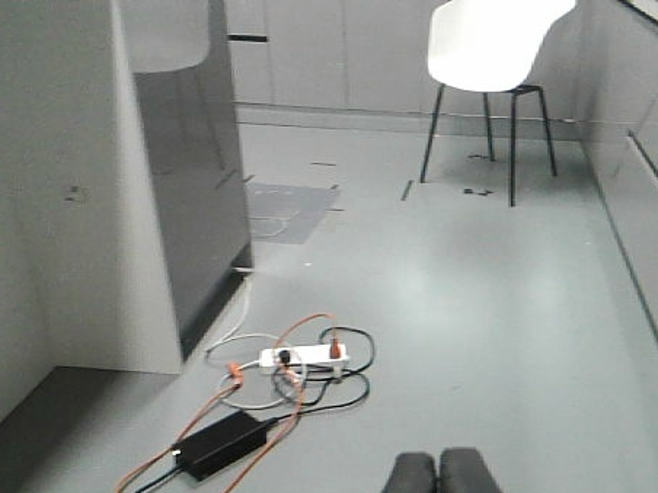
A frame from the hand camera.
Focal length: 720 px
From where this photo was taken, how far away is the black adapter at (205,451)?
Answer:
roughly 1452 millimeters
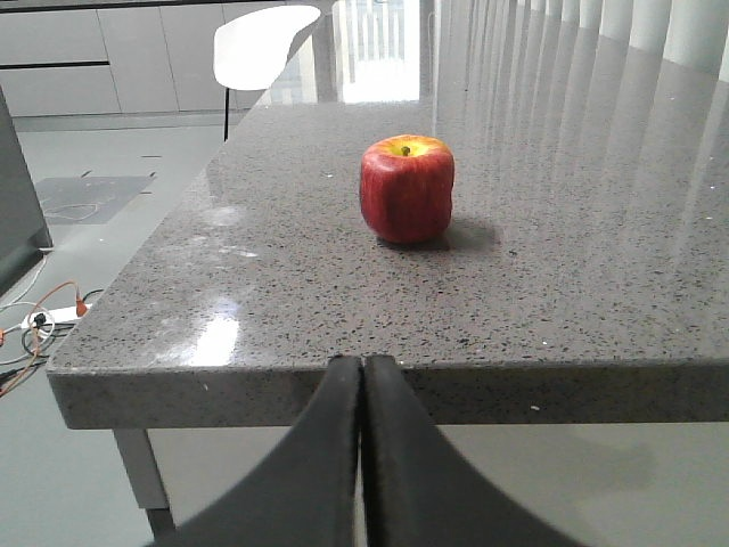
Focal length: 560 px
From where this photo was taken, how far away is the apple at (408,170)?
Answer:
roughly 351 millimeters
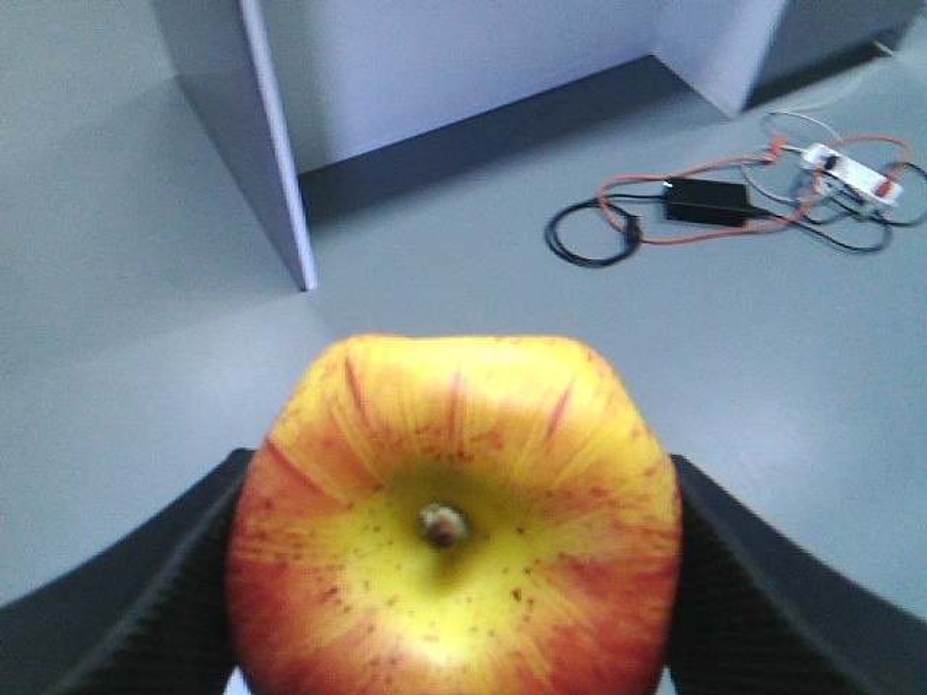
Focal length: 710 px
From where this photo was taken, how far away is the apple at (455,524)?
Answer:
roughly 97 millimeters
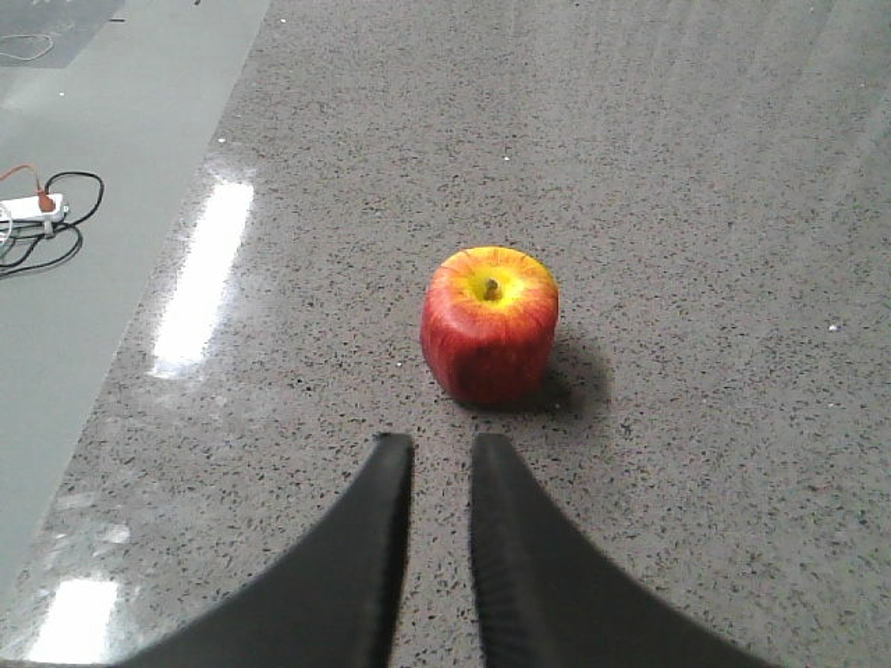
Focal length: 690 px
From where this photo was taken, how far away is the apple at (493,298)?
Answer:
roughly 317 millimeters
